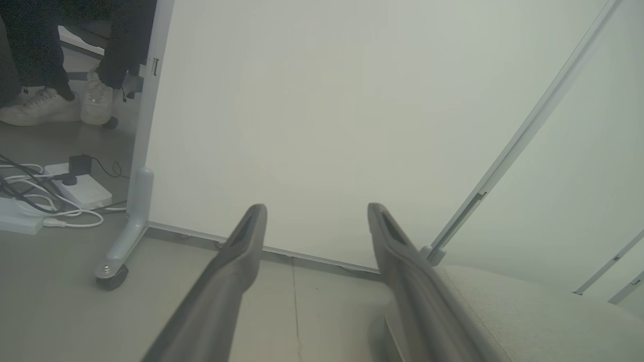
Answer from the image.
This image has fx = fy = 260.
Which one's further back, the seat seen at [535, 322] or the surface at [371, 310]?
The surface at [371, 310]
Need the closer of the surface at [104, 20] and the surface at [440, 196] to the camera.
The surface at [440, 196]
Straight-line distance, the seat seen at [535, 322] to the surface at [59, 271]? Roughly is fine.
1.09m
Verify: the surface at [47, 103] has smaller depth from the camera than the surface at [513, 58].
Nope
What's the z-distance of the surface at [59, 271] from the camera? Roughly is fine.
0.56m
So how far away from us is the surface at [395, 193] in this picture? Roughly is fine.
0.82m
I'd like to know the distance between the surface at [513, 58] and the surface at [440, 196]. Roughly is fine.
0.44m
